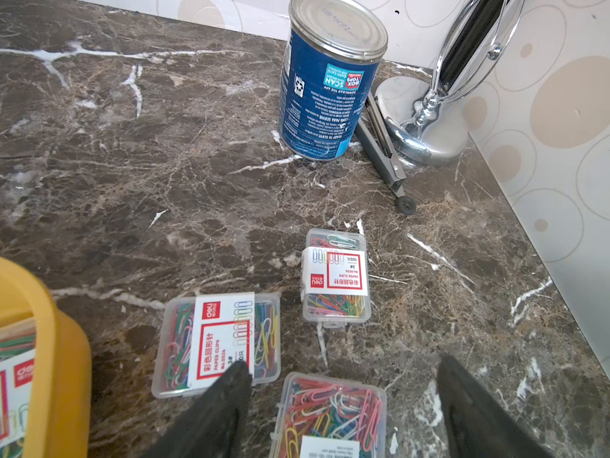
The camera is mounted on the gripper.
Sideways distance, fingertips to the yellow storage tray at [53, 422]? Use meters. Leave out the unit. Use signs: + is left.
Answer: +0.114
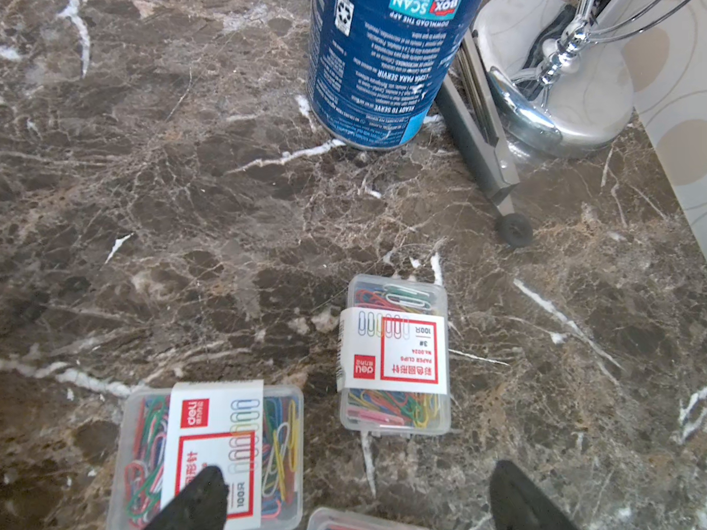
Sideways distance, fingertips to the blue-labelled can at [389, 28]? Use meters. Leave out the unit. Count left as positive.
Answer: -0.012
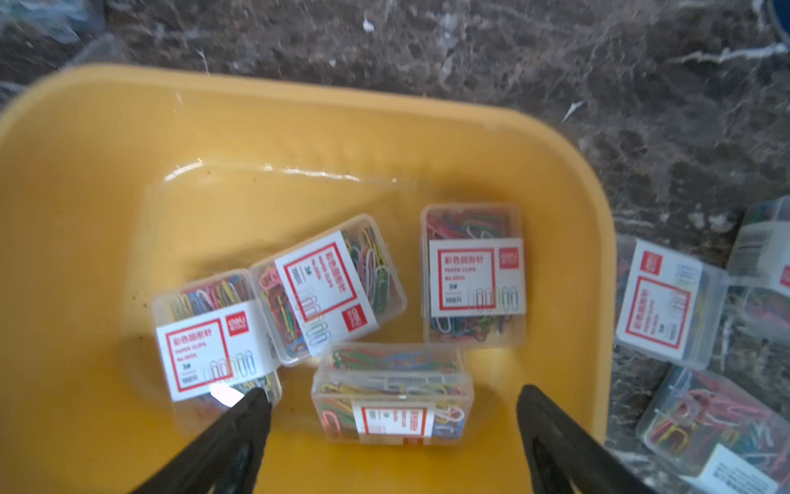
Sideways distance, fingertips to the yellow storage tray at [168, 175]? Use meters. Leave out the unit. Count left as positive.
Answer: +0.136
